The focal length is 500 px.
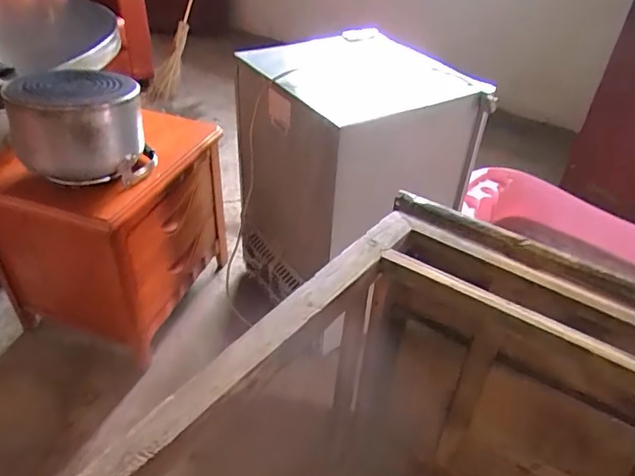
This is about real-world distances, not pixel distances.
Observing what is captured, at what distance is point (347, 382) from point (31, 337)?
87.3 cm

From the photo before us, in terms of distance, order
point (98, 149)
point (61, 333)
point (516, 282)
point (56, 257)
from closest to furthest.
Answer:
1. point (516, 282)
2. point (98, 149)
3. point (56, 257)
4. point (61, 333)

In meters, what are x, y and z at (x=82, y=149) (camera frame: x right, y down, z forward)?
(-0.471, -0.177, 1.004)

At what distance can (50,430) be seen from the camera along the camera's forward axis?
1171 millimetres

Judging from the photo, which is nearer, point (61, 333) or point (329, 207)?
point (329, 207)

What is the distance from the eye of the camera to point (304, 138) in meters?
1.069

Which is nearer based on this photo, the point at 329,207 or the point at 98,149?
the point at 98,149

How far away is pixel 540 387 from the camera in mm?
818

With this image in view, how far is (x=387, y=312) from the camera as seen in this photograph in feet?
3.126

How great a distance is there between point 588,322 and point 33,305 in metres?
1.230

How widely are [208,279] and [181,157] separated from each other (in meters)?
0.414

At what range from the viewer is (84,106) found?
2.985 feet

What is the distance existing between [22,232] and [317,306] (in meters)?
0.900

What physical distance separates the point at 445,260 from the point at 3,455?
41.76 inches

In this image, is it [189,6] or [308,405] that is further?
[189,6]

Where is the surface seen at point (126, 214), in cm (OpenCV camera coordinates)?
(-42.1, -5.3, 110.8)

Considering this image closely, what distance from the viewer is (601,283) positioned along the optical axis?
684 mm

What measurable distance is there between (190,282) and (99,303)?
24.0 cm

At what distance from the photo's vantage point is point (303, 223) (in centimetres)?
134.2

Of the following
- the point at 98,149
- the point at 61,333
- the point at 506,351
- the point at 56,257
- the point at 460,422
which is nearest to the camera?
the point at 506,351

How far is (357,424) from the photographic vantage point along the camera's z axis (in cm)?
112.1

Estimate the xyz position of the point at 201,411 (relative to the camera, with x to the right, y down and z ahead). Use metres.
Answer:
(-0.113, 0.168, 0.491)

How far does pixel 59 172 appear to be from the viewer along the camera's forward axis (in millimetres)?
1030
